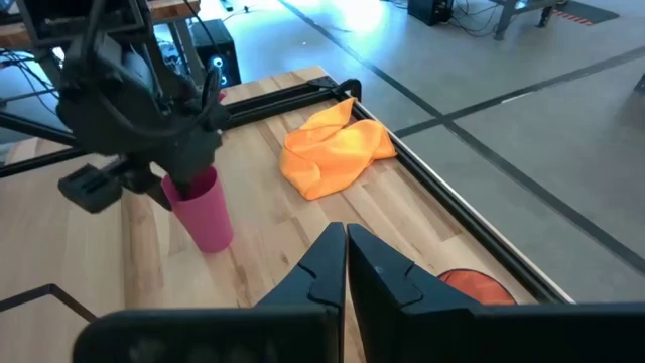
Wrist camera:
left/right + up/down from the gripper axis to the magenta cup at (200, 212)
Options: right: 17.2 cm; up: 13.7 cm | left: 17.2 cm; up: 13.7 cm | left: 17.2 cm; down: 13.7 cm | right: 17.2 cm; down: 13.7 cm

left: 17.2 cm; down: 13.7 cm

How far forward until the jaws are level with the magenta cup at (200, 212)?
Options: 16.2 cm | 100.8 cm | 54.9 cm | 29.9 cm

29.9 cm

